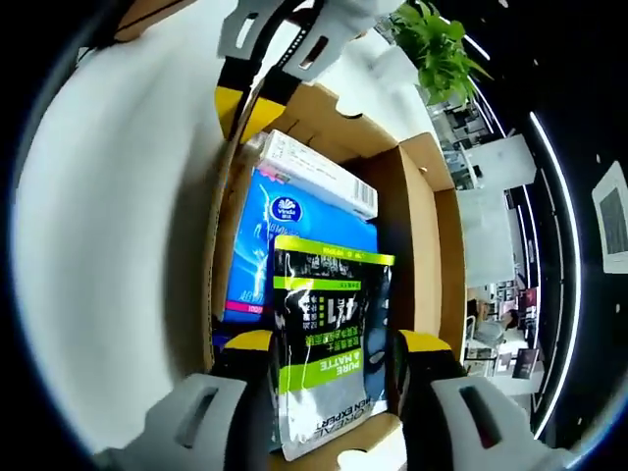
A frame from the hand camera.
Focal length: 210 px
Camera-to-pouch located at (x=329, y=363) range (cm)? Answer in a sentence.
The pouch located at (x=329, y=363) lies at roughly 12.3 cm from the camera.
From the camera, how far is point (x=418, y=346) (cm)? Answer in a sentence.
From the viewpoint of this photo, point (x=418, y=346) is 8.5 cm away.
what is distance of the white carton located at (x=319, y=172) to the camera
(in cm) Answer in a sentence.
Judging by eye, the white carton located at (x=319, y=172) is 14.9 cm from the camera.
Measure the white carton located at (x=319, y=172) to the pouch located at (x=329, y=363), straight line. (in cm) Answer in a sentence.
The real-world distance between the white carton located at (x=319, y=172) and the pouch located at (x=329, y=363) is approximately 13.8 cm.
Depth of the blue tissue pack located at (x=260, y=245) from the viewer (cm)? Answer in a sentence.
The blue tissue pack located at (x=260, y=245) is at a depth of 11.4 cm.
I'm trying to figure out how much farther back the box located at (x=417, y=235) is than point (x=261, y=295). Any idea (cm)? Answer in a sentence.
The additional distance from the camera to the box located at (x=417, y=235), beyond point (x=261, y=295), is 8.2 cm.
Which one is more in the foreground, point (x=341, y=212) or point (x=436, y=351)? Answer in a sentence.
In the comparison between point (x=341, y=212) and point (x=436, y=351), the closer to the camera is point (x=436, y=351).
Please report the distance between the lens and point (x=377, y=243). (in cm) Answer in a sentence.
Relative to the camera, point (x=377, y=243) sits at a depth of 19.4 cm.
